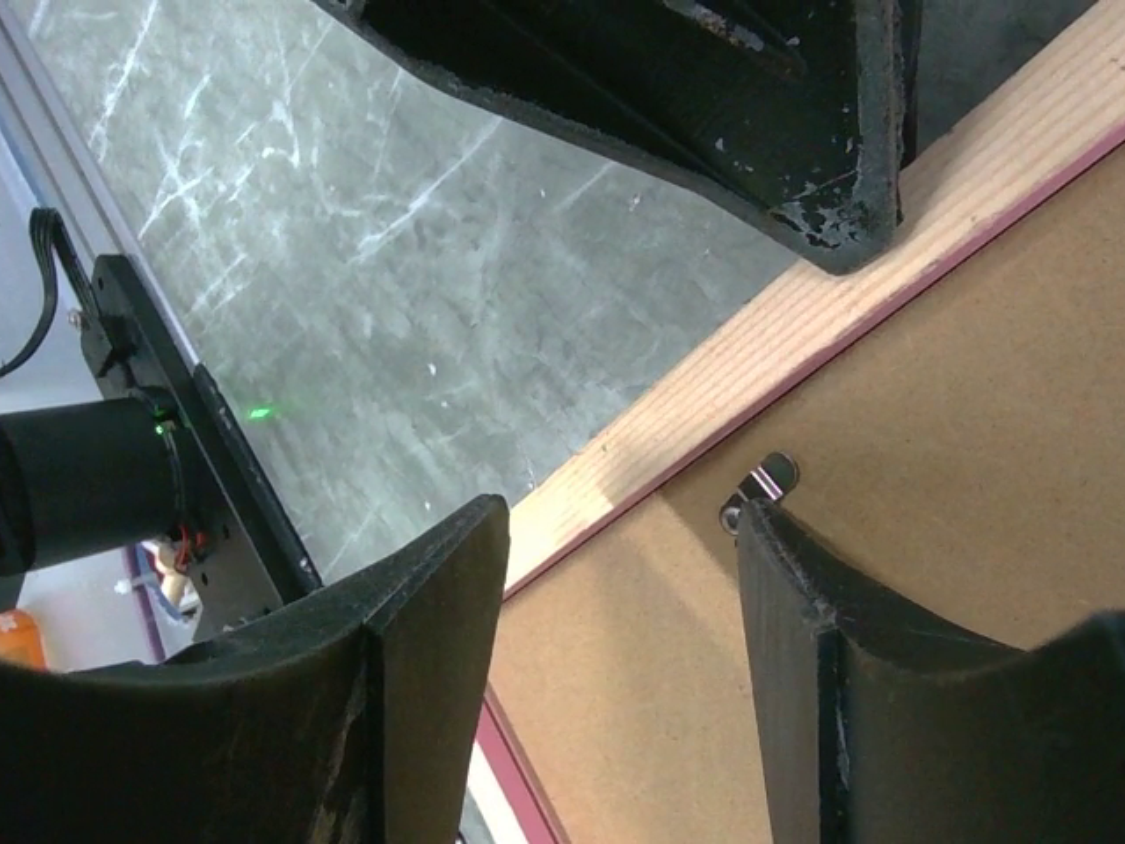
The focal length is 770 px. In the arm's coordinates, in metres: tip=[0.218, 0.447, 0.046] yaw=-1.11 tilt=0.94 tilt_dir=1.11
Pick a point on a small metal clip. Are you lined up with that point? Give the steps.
Small metal clip: at (770, 482)
Spot straight below the gripper: (685, 493)
Error right in the image ≈ 0.022 m
Error up in the image ≈ 0.006 m
Image right, in the arm's axes = (cos(yaw), sin(yaw)) = (cos(-1.11), sin(-1.11)) = (0.445, -0.896)
Image up, in the arm's axes = (-sin(yaw), cos(yaw)) = (0.896, 0.445)
Move = error right × image right + error up × image up = 0.022 × (0.445, -0.896) + 0.006 × (0.896, 0.445) = (0.015, -0.017) m
New position = tip + move = (0.218, 0.447) + (0.015, -0.017) = (0.233, 0.430) m
Length of the move = √(0.015² + (-0.017)²) = 0.023 m
Lined up (within 0.02 m)? 0.023 ≥ 0.02, so no
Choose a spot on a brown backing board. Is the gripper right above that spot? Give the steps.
Brown backing board: at (1085, 443)
Spot straight below the gripper: (685, 493)
Error right in the image ≈ 0.075 m
Error up in the image ≈ 0.021 m
Image right, in the arm's axes = (cos(yaw), sin(yaw)) = (cos(-1.11), sin(-1.11)) = (0.445, -0.896)
Image up, in the arm's axes = (-sin(yaw), cos(yaw)) = (0.896, 0.445)
Move = error right × image right + error up × image up = 0.075 × (0.445, -0.896) + 0.021 × (0.896, 0.445) = (0.052, -0.058) m
New position = tip + move = (0.218, 0.447) + (0.052, -0.058) = (0.270, 0.389) m
Length of the move = √(0.052² + (-0.058)²) = 0.078 m
Lined up (within 0.02 m)? 0.078 ≥ 0.02, so no
